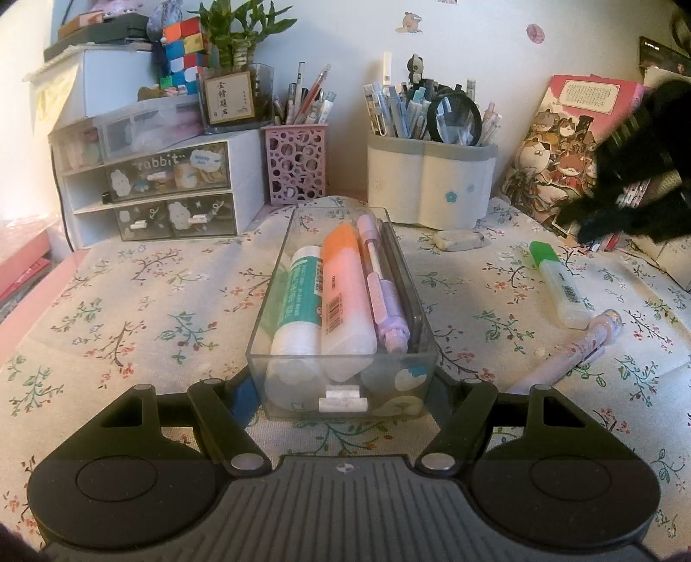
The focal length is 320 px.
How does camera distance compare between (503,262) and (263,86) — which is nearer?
(503,262)

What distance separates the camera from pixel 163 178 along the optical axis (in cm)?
25.8

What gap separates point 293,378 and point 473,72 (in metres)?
0.432

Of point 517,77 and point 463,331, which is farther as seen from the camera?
point 517,77

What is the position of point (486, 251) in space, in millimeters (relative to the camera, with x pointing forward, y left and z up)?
(276, -131, 36)

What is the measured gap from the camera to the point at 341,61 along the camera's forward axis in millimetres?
331

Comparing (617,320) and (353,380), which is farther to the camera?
(617,320)

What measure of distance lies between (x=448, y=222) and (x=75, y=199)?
1.364ft

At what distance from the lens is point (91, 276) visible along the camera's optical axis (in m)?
0.238

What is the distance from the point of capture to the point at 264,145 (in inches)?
13.73

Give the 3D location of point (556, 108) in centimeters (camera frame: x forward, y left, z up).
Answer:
(30.7, -28.2, 24.2)

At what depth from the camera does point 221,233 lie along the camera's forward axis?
0.292 metres

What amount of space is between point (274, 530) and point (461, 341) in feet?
0.526

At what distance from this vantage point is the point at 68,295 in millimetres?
213

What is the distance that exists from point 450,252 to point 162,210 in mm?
279

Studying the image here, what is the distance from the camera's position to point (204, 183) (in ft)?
0.867

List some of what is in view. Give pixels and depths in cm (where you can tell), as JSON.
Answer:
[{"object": "lilac pen", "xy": [385, 298], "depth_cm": 14.4}, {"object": "clear plastic box", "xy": [277, 281]}, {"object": "white pen holder", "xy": [432, 186], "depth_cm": 28.3}, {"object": "pink pen", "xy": [575, 350], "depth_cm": 14.7}, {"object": "pink lattice cup", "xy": [296, 164], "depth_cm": 35.1}, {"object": "white eraser", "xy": [458, 239], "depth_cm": 27.7}]

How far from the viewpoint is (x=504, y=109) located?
0.354 meters
